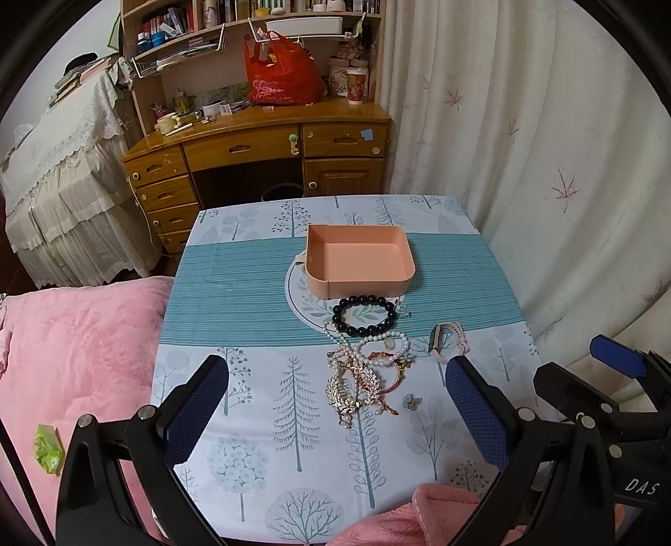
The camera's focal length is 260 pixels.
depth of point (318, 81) 86.5 cm
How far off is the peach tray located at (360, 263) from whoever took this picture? 46.4 cm
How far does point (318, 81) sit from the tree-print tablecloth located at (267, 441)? 123.3 cm
